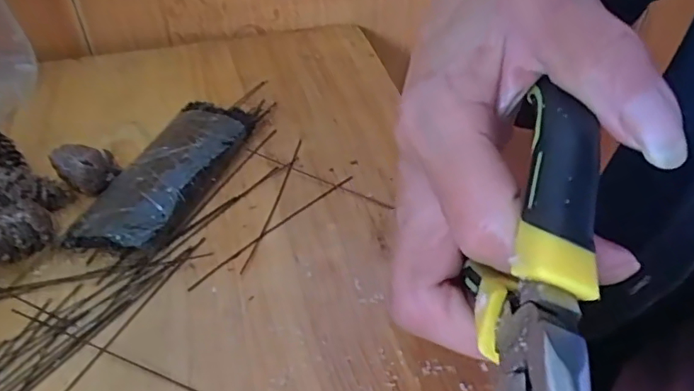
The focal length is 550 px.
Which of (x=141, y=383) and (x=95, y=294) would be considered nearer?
(x=141, y=383)

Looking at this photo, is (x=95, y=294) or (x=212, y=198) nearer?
(x=95, y=294)

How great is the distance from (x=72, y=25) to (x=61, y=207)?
0.177m

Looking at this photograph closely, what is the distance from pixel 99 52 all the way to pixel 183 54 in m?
0.069

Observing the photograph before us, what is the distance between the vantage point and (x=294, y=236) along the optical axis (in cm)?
25.4

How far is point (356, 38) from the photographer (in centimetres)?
40.5

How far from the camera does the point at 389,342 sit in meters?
0.212

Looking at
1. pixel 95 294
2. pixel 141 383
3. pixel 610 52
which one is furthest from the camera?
pixel 95 294

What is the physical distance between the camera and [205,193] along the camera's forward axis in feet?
0.885

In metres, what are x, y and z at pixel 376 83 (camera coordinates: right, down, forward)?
(0.019, -0.074, 0.363)

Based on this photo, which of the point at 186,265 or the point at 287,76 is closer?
the point at 186,265

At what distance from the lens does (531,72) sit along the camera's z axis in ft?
0.543

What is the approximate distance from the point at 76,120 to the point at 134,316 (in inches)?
6.38

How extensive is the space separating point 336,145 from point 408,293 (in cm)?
15.2

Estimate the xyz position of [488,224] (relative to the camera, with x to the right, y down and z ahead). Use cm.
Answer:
(3.6, 0.7, 13.9)

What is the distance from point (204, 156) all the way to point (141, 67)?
13.4 cm

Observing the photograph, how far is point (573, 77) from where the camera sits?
0.149m

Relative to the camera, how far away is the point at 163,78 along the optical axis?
365 millimetres

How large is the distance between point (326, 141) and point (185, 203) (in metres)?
0.087

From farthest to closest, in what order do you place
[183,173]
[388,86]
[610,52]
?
[388,86]
[183,173]
[610,52]

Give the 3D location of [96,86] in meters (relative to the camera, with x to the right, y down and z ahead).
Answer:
(-0.161, -0.070, 0.353)

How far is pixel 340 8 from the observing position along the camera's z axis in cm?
40.8

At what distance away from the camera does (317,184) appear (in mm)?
279
